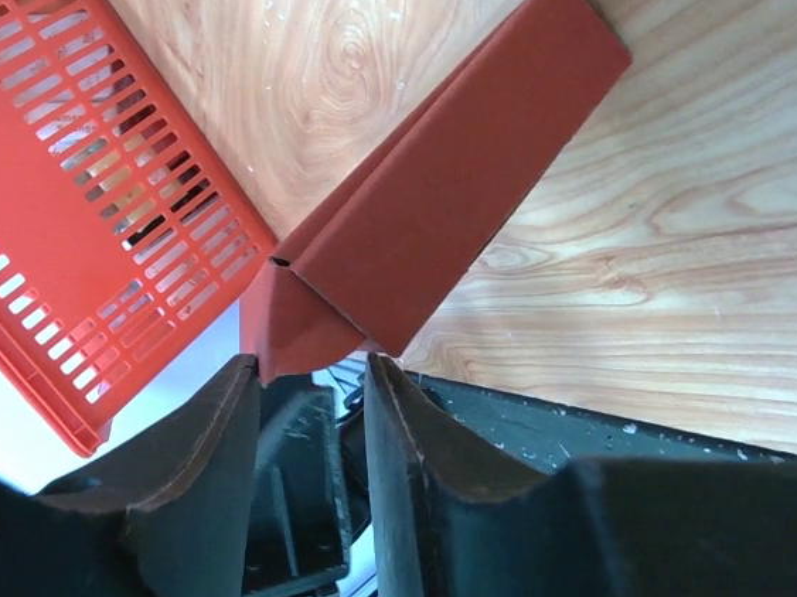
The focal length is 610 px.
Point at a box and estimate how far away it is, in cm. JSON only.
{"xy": [440, 205], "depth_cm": 12.6}
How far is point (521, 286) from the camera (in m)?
0.226
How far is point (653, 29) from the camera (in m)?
0.115
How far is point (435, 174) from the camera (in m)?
0.125
